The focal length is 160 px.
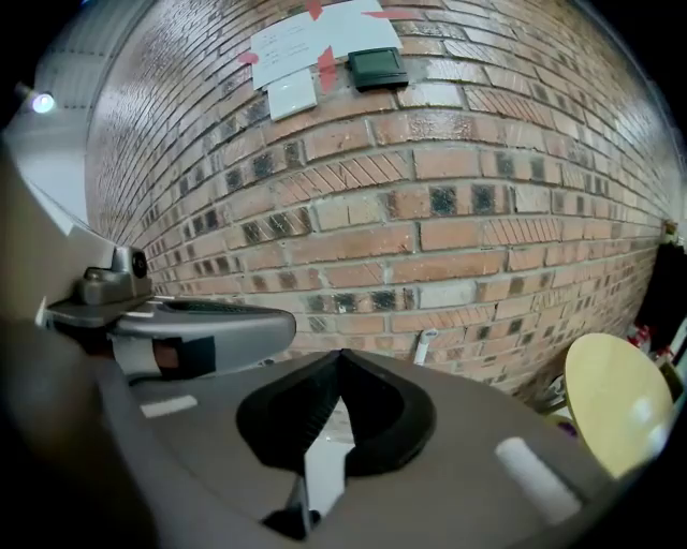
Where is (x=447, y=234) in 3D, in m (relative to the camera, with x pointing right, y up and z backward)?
(0.182, 0.066, -0.251)

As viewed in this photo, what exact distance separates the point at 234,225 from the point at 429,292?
1.452 feet

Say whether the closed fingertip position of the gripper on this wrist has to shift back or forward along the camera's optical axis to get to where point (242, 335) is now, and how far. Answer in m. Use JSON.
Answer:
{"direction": "back", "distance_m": 0.033}

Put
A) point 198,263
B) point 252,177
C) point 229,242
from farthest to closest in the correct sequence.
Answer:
point 198,263, point 229,242, point 252,177

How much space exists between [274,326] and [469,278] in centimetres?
34.1

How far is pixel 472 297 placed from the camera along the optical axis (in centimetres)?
28.2

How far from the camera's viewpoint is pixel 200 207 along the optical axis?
1.055 feet

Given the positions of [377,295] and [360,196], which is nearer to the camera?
[360,196]

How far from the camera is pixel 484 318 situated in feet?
0.96

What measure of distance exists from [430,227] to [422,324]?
0.677 feet

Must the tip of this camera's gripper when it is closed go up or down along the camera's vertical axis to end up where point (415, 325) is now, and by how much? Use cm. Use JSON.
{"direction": "down", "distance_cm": 6.5}

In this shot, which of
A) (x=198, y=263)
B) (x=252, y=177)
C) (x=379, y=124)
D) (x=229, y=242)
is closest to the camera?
(x=379, y=124)

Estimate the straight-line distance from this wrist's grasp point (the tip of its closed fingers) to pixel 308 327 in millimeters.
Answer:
307

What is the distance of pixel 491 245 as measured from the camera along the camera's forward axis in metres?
0.24

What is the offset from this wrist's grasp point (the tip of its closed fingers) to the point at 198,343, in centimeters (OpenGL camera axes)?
(-5.9, 2.1, 5.1)

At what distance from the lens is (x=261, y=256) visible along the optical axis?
0.34 metres

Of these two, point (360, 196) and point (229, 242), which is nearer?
point (360, 196)

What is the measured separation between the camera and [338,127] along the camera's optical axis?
0.22 m

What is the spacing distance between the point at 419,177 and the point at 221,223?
0.43 meters

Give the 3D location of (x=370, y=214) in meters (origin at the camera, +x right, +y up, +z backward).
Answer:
(0.048, 0.098, -0.265)

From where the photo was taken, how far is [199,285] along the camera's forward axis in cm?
43.0

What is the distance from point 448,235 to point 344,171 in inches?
8.27

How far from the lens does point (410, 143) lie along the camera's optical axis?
8.19 inches

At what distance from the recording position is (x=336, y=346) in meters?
0.40

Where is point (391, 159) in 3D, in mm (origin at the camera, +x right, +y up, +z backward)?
(78, 182, -224)

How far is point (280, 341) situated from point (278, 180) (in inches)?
11.43

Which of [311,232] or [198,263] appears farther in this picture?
[198,263]
